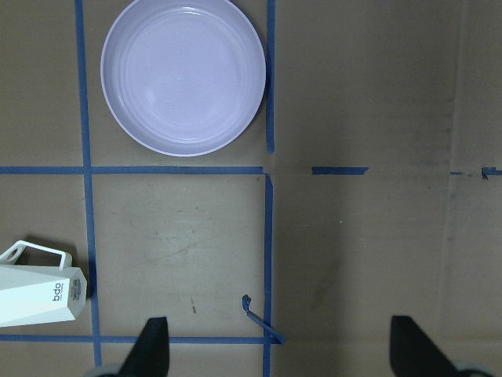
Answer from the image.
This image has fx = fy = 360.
<question>How far to the left or right of where the gripper is pointing is the cup @ <39, 294>? A rough figure will do.</question>
<answer>270 mm to the left</answer>
